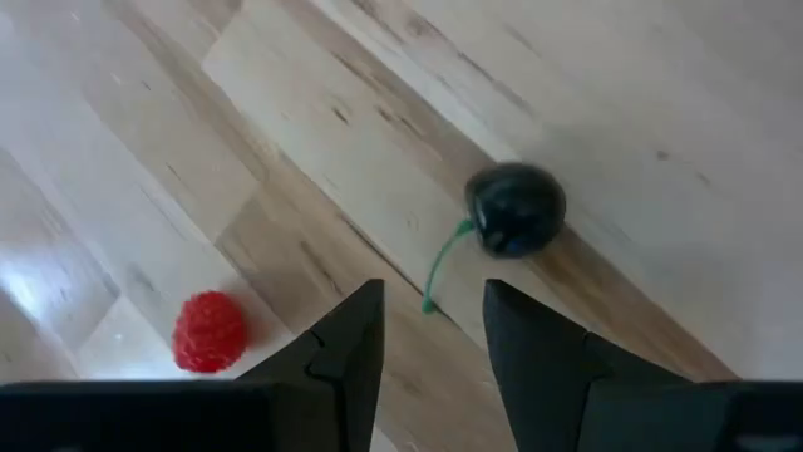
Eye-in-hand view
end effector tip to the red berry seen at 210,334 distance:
0.08 m
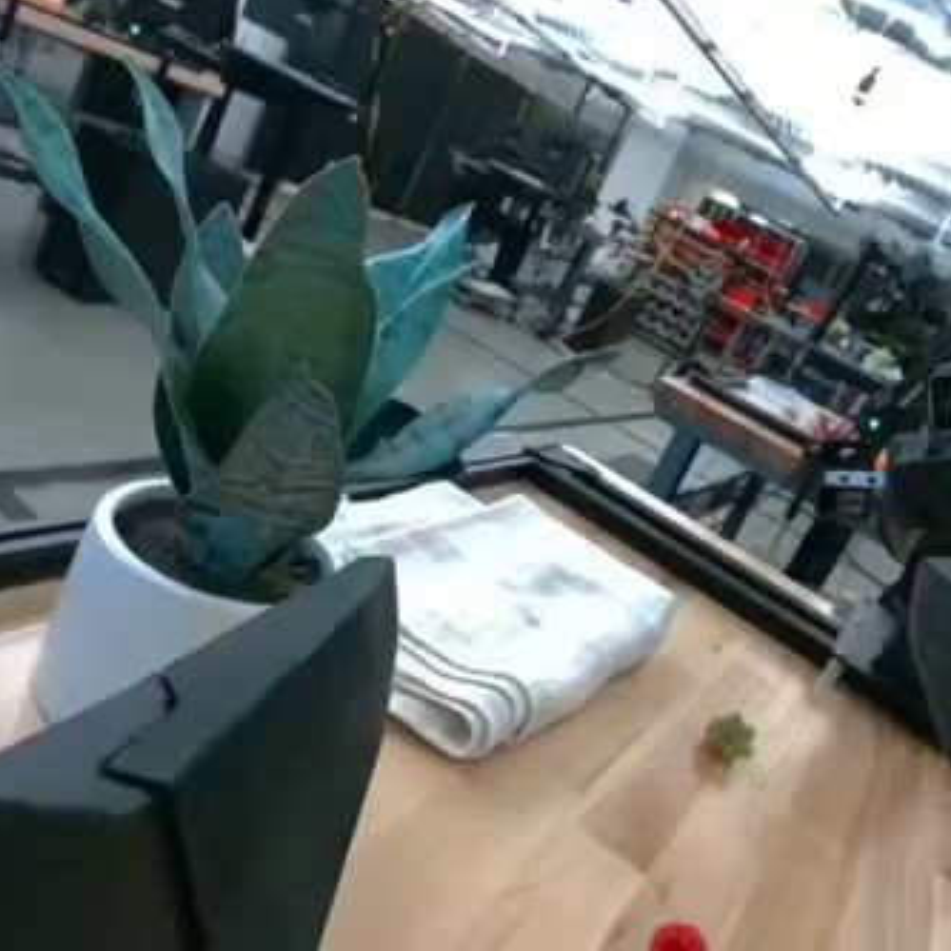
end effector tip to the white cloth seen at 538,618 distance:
0.44 m
